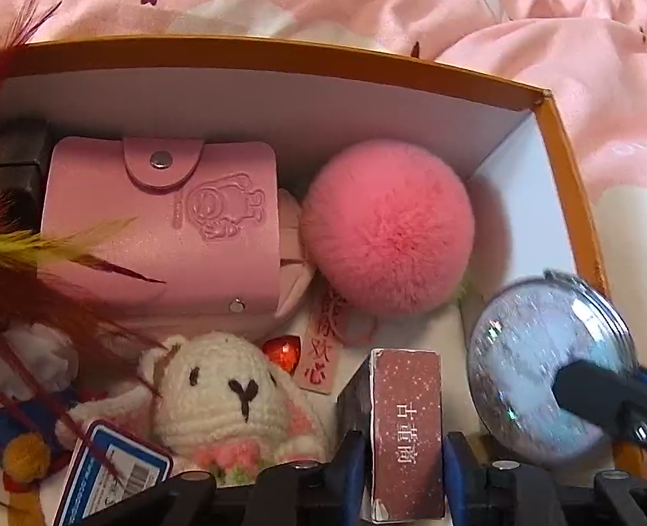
Determine whether the orange cardboard box seen at 565,179 is located at a distance greater than 0.3 meters from the camera. Return a boolean.
Answer: False
The pink pompom seen at 389,224 and the crocheted bunny seen at 216,393: which of them is farther from the lens?
Answer: pink pompom
What's the distance to the small reddish-brown carton seen at 405,413 from the camera position? [m] Digits only.
Answer: 0.136
So how far away from us is the pink snap wallet seen at 164,224 in this picture? [m] Digits only.
Answer: 0.203
Which is the far one, the compact seen at 539,371 or the spot at pixel 558,162?
Answer: spot at pixel 558,162
